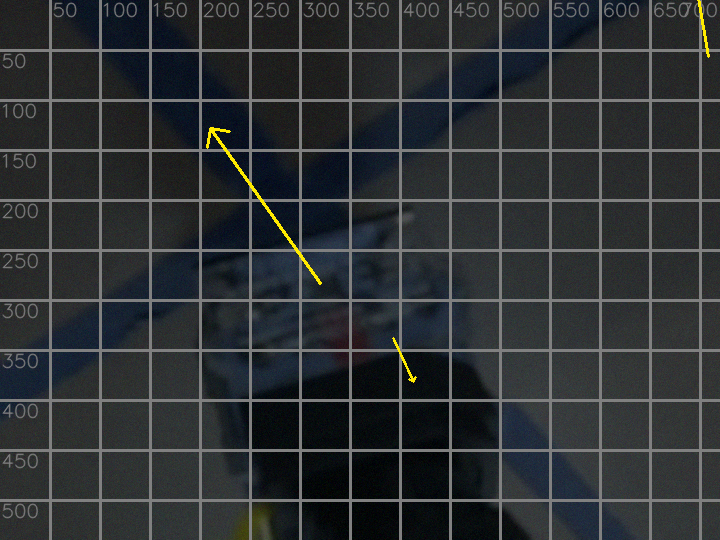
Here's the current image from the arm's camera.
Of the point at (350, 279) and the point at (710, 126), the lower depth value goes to the point at (350, 279).
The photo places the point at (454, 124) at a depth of 19.3 centimetres.
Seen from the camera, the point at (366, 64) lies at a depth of 18.2 centimetres.
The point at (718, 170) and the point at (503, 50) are 5.0 centimetres apart.
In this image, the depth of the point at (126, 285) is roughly 19.9 centimetres.
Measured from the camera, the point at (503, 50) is 18.7 centimetres away.
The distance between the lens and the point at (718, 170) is 21.4 centimetres.
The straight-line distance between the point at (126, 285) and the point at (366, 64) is 5.1 centimetres.
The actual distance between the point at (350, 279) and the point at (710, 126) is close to 7.3 centimetres.
